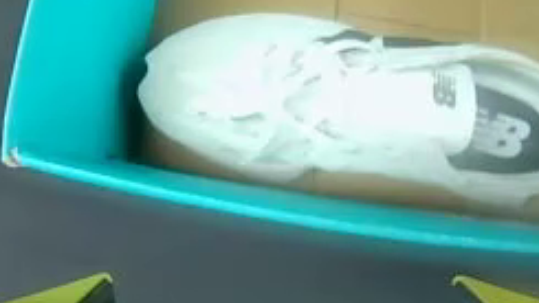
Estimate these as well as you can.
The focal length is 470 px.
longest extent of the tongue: 8cm
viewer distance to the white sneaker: 24cm
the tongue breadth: 4cm
